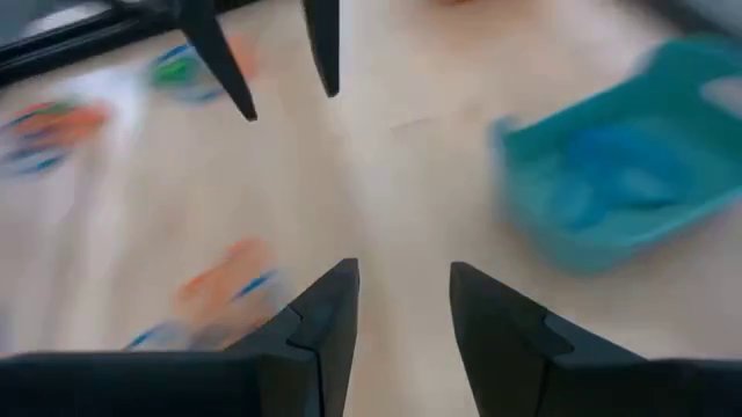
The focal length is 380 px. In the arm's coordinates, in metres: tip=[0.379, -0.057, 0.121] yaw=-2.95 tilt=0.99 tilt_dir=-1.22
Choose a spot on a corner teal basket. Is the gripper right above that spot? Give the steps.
Corner teal basket: at (676, 102)
Going straight down, the gripper lands at: (447, 367)
Error right in the image ~ 0.175 m
Error up in the image ~ 0.159 m
Image right, in the arm's axes = (cos(yaw), sin(yaw)) = (cos(-2.95), sin(-2.95)) = (-0.982, -0.190)
Image up, in the arm's axes = (-sin(yaw), cos(yaw)) = (0.190, -0.982)
Move = error right * image right + error up * image up = 0.175 * (-0.982, -0.190) + 0.159 * (0.190, -0.982) = (-0.142, -0.189) m
Target = tip + move = (0.379, -0.057) + (-0.142, -0.189) = (0.237, -0.246) m
Distance to move = sqrt((-0.142)**2 + (-0.189)**2) = 0.236 m
Lined up (within 0.02 m)? 0.236 >= 0.02, so no
